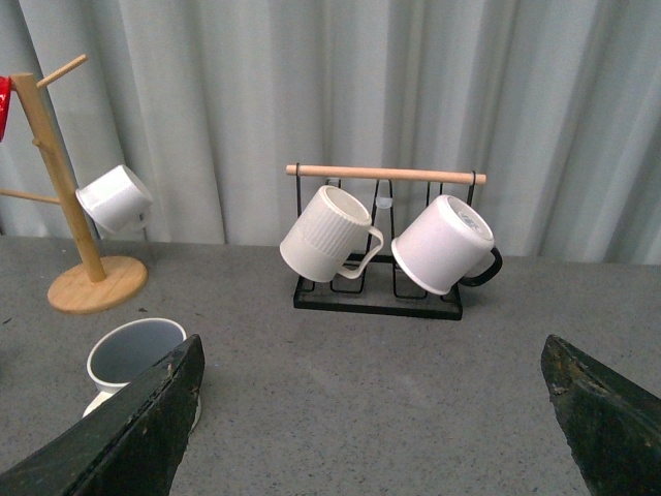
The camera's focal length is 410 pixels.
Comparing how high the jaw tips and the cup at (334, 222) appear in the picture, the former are lower.
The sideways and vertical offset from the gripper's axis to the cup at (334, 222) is 0.6 cm left and 13.6 cm down.
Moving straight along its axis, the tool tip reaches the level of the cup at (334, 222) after 34.9 cm.
